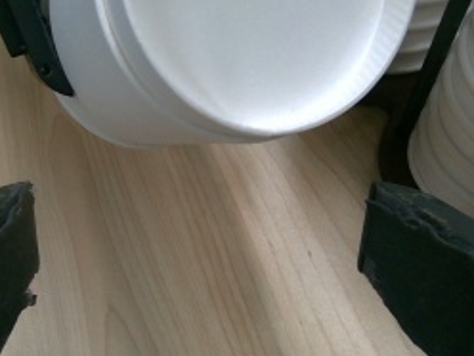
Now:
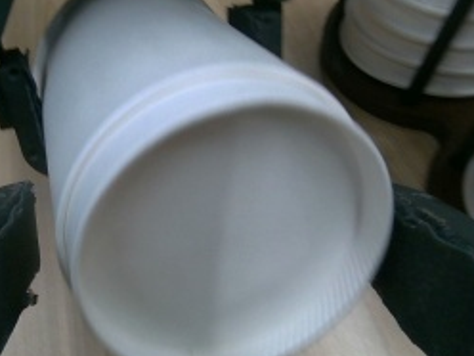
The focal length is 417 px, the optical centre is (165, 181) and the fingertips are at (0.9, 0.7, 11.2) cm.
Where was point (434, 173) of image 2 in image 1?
[384, 143]
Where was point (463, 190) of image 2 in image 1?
[408, 157]
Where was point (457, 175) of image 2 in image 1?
[404, 145]
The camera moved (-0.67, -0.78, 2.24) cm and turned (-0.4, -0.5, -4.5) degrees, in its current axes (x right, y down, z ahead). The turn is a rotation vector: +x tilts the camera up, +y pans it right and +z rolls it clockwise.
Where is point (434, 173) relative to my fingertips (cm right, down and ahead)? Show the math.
In image 1: (384, 143)
Lens distortion: small
Without the rotation = (384, 143) rotated by (0.4, 0.5, 4.5) degrees = (391, 157)
Parallax in x = 391 - 434 = -43 px
Pixels from centre = 391 - 165 = 226 px
Depth = (focal length × move right - pixels from centre × move ahead) / parallax = (417 × (-0.67) - 226 × 2.24) / (-43) = (-279.39 - 506.24) / (-43) = -785.63 / (-43) = 18.3 cm
Right of the camera = (x - centre x) × depth / focal length = (434 - 165) × 18.3 / 417 = 11.8 cm
Down from the camera = (y - centre y) × depth / focal length = (173 - 181) × 18.3 / 417 = -0.4 cm
Offset = (right, down, depth) - fingertips = (11.8, -0.4, 18.3) - (0.9, 0.7, 11.2) = (10.9, -1.1, 7.1) cm
Would closing now pinch that exact spot? no
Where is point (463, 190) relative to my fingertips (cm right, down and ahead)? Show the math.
In image 1: (408, 157)
Lens distortion: small
Without the rotation = (408, 157) rotated by (0.4, 0.5, 4.5) degrees = (414, 173)
Parallax in x = 414 - 463 = -49 px
Pixels from centre = 414 - 165 = 249 px
Depth = (focal length × move right - pixels from centre × move ahead) / parallax = (417 × (-0.67) - 249 × 2.24) / (-49) = (-279.39 - 557.76) / (-49) = -837.15 / (-49) = 17.1 cm
Right of the camera ≈ 12.4 cm
Down from the camera ≈ 0.4 cm
Offset = (right, down, depth) - fingertips = (12.4, 0.4, 17.1) - (0.9, 0.7, 11.2) = (11.5, -0.3, 5.9) cm
Would closing now pinch that exact spot? no
